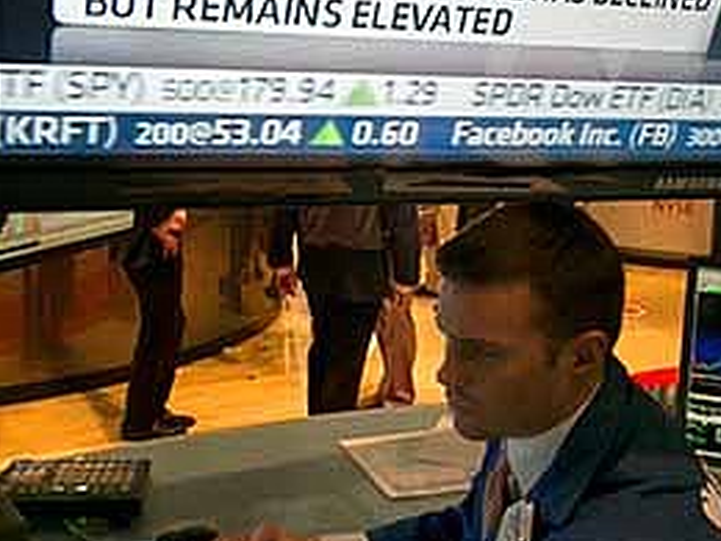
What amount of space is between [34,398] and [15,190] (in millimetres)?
3893

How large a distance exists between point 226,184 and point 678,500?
758 mm

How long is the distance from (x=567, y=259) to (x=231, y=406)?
3340mm

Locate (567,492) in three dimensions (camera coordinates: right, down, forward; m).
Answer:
(0.27, 0.29, 1.42)

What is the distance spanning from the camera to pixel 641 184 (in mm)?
1193

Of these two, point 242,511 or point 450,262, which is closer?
point 450,262

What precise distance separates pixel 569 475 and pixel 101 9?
35.2 inches

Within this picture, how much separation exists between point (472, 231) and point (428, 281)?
5.29m

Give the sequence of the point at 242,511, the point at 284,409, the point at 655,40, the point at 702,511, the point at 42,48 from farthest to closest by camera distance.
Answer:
1. the point at 284,409
2. the point at 242,511
3. the point at 702,511
4. the point at 655,40
5. the point at 42,48

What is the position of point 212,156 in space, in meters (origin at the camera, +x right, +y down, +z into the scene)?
(-0.14, -0.11, 0.99)

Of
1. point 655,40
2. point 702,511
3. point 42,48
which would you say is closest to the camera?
point 42,48

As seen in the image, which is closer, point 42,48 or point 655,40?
point 42,48

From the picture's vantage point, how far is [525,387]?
1.44 m

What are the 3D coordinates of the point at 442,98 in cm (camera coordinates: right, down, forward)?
(8, -18, 105)

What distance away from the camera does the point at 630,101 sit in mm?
1138

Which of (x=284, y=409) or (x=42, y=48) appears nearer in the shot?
(x=42, y=48)

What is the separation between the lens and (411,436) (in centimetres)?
210

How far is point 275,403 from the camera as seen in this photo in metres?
4.67

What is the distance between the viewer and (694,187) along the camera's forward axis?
1.23 meters

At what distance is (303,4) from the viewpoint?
934mm

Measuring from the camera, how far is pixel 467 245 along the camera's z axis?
1450 millimetres

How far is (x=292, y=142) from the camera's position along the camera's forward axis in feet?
3.32

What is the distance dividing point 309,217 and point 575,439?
90.2 inches
